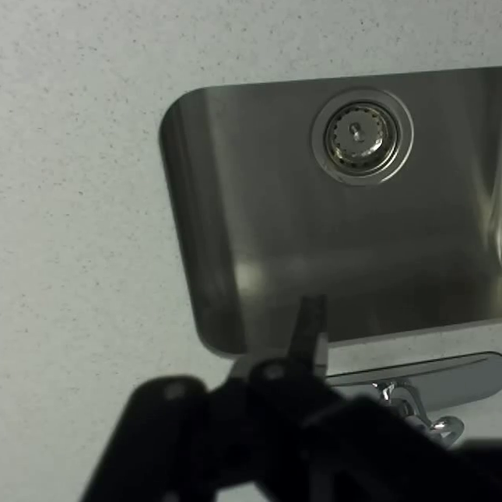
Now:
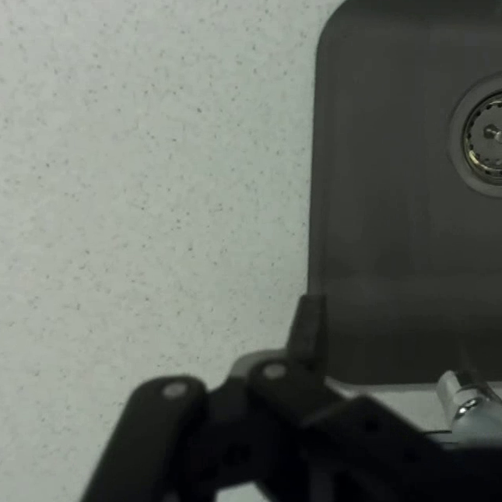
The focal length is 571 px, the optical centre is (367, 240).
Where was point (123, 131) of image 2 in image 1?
[29, 214]
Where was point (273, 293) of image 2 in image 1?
[165, 303]
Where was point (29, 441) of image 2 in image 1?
[13, 418]
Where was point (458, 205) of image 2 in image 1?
[330, 194]
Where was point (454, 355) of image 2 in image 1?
[335, 313]
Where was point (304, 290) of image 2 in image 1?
[188, 298]
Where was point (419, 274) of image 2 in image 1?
[307, 250]
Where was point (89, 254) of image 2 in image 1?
[25, 295]
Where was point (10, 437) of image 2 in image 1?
out of view
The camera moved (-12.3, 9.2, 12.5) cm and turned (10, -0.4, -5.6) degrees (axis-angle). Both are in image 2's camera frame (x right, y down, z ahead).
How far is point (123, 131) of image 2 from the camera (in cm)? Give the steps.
Same point in image 1: (29, 214)
Lens distortion: small
Corrected for the turn = (29, 214) rotated by (-10, 0.4, 5.6) degrees = (33, 281)
Disparity in y = 281 - 131 = 150 px
Pixels from centre = 281 - 240 = 41 px
Depth = (focal length * move down - pixels from centre * move ahead) / disparity = (571 * 9.2 - 41 * 12.5) / 150 = (5253.2 - 512.5) / 150 = 4740.7 / 150 = 31.6 cm
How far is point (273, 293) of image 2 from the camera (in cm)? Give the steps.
Same point in image 1: (165, 303)
Lens distortion: small
Corrected for the turn = (165, 303) rotated by (-10, 0.4, 5.6) degrees = (153, 386)
Disparity in x = 153 - 273 = -120 px
Pixels from centre = 153 - 367 = -214 px
Depth = (focal length * move right - pixels from centre * move ahead) / disparity = (571 * (-12.3) - (-214) * 12.5) / (-120) = (-7023.3 - (-2675)) / (-120) = -4348.3 / (-120) = 36.2 cm
